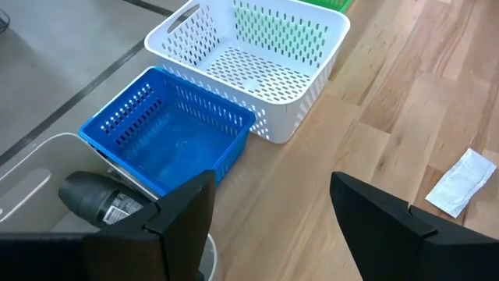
The blue bin at column 168, row 136 lands on which side, left or right, if the image is flipped side-to-side?
[1] left [2] right
[2]
Where should a text box go to avoid covering the blue bin at column 168, row 136, right or left?
[1] right [2] left
[1]
